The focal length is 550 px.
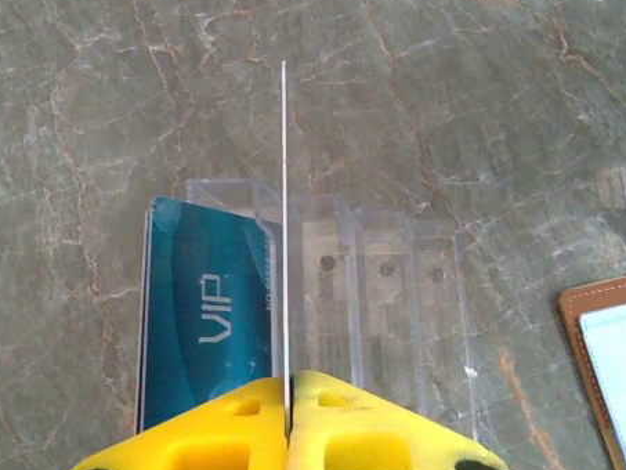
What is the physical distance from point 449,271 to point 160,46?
0.643 feet

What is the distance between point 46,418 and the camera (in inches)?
9.98

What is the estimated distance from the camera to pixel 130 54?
0.967 ft

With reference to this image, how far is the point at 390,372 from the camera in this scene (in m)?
0.248

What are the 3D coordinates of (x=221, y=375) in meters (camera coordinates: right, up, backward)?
(-0.027, -0.041, -0.163)

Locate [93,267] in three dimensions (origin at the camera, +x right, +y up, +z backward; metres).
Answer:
(-0.110, -0.016, -0.268)

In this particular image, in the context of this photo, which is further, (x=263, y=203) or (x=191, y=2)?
(x=191, y=2)

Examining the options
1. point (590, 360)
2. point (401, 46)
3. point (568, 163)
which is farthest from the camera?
point (401, 46)

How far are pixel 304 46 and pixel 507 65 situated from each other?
106mm

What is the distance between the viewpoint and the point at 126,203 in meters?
0.275

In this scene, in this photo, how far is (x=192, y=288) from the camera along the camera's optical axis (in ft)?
0.527

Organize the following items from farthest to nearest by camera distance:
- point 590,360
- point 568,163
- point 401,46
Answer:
point 401,46
point 568,163
point 590,360

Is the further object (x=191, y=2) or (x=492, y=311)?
(x=191, y=2)

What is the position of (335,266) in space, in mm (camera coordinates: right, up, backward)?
(10, -14, -260)

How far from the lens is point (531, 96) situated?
0.273 metres

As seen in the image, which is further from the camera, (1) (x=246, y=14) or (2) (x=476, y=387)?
(1) (x=246, y=14)

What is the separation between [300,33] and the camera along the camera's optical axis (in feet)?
0.952

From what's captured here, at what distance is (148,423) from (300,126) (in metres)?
0.176

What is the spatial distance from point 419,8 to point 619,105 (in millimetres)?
112

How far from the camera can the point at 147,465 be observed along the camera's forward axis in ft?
0.215

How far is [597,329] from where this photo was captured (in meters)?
0.242

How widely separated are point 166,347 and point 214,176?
140 millimetres

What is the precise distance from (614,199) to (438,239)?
85 millimetres
